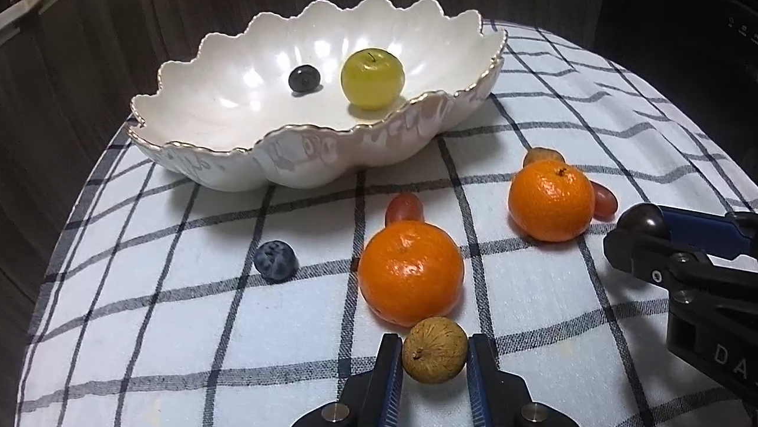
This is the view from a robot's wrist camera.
If I tell a helper to swap the small brown fruit seen at 436,342 with the blueberry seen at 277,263, in which direction would they carry the small brown fruit seen at 436,342 across the image, right or left? Return JSON.
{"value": "left"}
If image x increased to the left instead, would the x of the small brown fruit seen at 436,342 minus the x of the blueberry be negative or positive? Return JSON.
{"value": "negative"}
With view-space z negative in front of the camera, would the small brown fruit seen at 436,342 or the blueberry have a z of greater magnitude? Answer the small brown fruit seen at 436,342 or the blueberry. Return JSON.
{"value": "the blueberry"}
Comparing closeness to the camera, which of these claims is accurate: the blueberry is nearer or the small brown fruit seen at 436,342 is nearer? Return JSON.
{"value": "the small brown fruit is nearer"}
